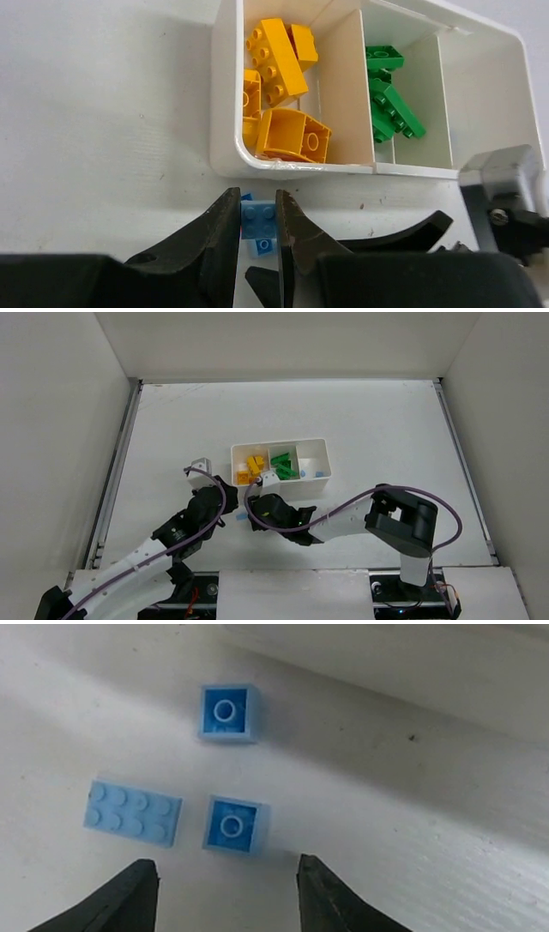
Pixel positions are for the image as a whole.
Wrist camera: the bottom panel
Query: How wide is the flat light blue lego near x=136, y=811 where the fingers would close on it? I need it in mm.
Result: Somewhere near 16 mm.
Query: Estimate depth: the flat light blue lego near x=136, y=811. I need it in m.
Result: Roughly 0.171 m from the viewpoint.
